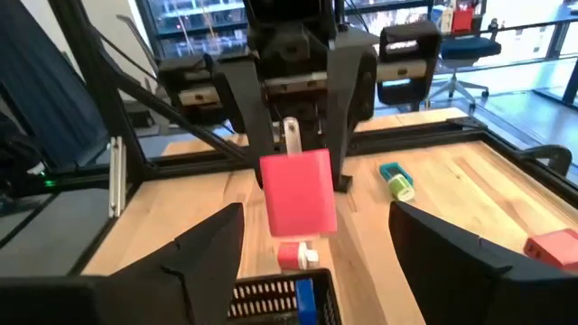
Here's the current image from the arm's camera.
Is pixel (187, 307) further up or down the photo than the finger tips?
down
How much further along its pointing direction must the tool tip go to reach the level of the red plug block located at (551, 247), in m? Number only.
0.183
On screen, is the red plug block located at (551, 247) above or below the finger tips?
below
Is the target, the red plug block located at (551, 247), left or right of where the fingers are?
right
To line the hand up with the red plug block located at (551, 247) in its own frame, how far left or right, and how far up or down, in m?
right by 0.284 and down by 0.154
